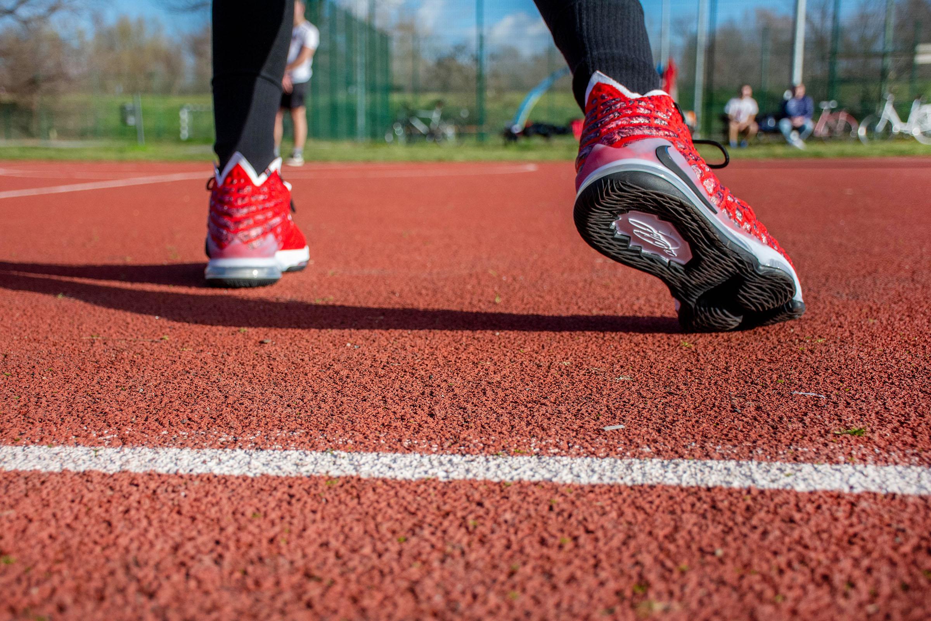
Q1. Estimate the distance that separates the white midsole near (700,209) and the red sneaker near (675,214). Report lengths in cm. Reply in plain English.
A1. About 2.4 cm.

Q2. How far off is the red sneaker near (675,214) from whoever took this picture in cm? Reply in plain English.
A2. Depth: 102.4 cm.

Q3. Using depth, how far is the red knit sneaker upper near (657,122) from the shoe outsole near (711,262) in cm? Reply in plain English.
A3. Just about 13.8 cm.

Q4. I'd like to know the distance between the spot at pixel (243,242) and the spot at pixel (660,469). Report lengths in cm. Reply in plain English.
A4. Best guess: 68.7 cm.

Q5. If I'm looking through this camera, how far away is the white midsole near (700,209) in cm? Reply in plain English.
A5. Approximately 102.8 cm.

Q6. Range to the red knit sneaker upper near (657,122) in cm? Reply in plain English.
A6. 105.9 cm.

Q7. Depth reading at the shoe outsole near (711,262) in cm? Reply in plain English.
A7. Roughly 106.6 cm.

